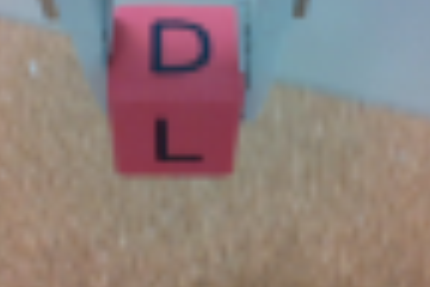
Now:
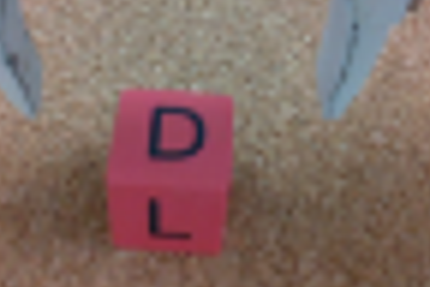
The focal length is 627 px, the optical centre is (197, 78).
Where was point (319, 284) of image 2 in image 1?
out of view
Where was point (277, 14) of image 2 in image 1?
hidden
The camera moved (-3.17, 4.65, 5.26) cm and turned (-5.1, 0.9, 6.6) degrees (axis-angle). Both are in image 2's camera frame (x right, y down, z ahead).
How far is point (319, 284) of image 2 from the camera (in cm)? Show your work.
Match in image 1: out of view, so can't triangulate
Depth by eye ~ 18.6 cm
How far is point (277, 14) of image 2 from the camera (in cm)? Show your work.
Match in image 1: hidden, so can't triangulate
Depth by eye ~ 26.8 cm
